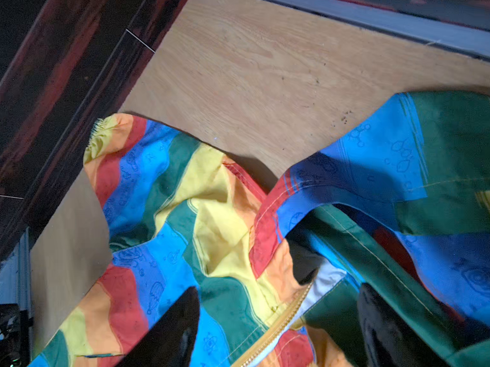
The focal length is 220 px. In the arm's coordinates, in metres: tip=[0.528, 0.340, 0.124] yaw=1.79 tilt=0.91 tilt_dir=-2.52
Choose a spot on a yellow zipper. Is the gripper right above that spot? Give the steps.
Yellow zipper: pixel (272, 332)
Where the gripper would land: (319, 280)
Offset right in the picture ≈ -0.047 m
Offset up in the picture ≈ -0.042 m
Picture right, in the arm's axes = (cos(yaw), sin(yaw)) = (cos(1.79), sin(1.79)) = (-0.217, 0.976)
Picture up, in the arm's axes = (-sin(yaw), cos(yaw)) = (-0.976, -0.217)
Move = offset right * picture right + offset up * picture up = -0.047 * (-0.217, 0.976) + (-0.042) * (-0.976, -0.217) = (0.051, -0.037) m
Goal = tip + move = (0.528, 0.340) + (0.051, -0.037) = (0.579, 0.303) m
Distance to move = sqrt(0.051^2 + (-0.037)^2) = 0.063 m
Lined up (within 0.02 m)? 0.063 >= 0.02, so no
